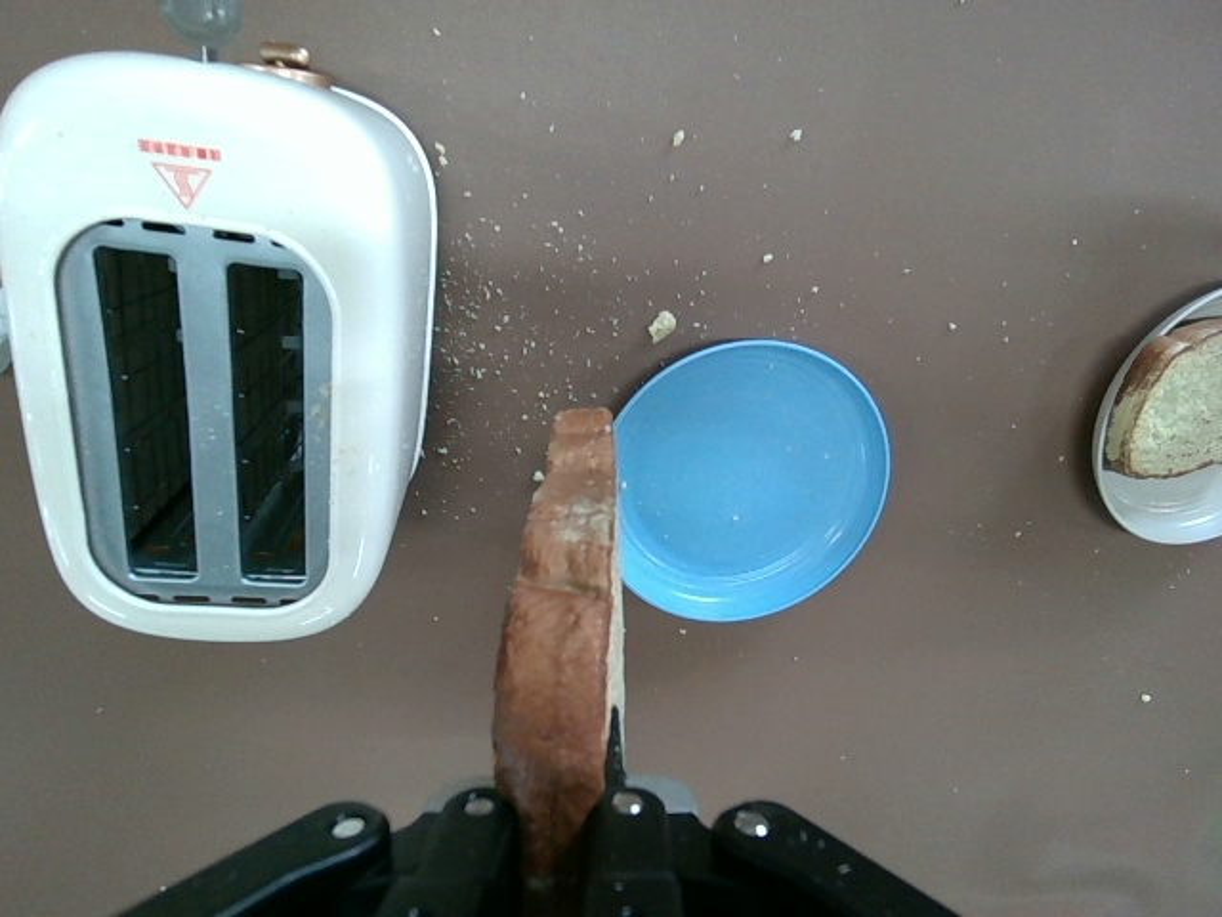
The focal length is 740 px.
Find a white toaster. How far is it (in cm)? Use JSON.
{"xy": [218, 228], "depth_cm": 24.6}
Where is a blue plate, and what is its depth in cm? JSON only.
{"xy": [753, 457], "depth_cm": 48.8}
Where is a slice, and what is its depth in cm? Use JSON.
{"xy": [1165, 425], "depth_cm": 48.6}
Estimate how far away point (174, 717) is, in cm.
50.5
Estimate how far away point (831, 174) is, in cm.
42.9
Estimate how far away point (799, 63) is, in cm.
40.3
